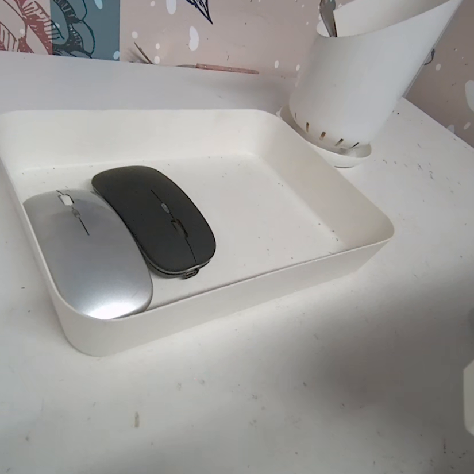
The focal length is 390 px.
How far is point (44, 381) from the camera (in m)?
0.199
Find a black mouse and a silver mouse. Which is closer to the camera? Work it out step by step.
Black mouse: pixel (157, 211), depth ≈ 27.5 cm
Silver mouse: pixel (88, 246), depth ≈ 23.1 cm
Comparison: 23.1 < 27.5
Closer to the camera: silver mouse
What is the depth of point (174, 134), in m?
0.357
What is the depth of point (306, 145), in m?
0.370
